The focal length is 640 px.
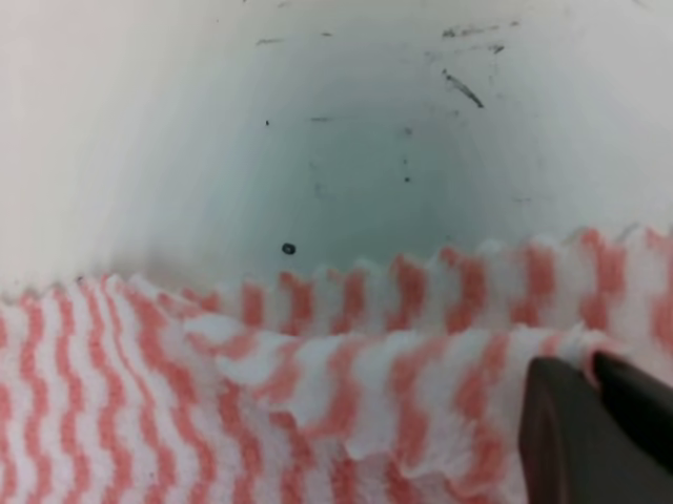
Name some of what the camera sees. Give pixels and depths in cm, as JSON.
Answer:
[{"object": "towel", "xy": [211, 399], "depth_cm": 15.8}]

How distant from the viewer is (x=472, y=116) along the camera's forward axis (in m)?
0.157

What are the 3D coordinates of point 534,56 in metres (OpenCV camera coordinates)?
(0.050, -0.051, 0.153)

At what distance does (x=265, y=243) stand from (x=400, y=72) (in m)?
0.057

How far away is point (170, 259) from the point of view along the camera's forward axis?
7.27 inches

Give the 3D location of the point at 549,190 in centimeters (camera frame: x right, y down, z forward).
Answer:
(5.2, -1.9, 14.8)

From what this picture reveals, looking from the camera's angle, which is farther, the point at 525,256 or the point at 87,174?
the point at 87,174

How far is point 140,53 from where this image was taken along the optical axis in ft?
0.643

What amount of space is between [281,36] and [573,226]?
94mm

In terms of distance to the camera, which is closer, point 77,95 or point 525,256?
point 525,256

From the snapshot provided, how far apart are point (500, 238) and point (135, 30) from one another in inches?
5.03

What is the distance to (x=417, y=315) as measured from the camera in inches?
5.85

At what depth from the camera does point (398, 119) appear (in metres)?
0.164

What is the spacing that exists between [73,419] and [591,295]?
0.441 feet

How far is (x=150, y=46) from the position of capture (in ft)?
0.639

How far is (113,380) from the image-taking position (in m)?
0.171

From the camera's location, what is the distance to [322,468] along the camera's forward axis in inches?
5.77
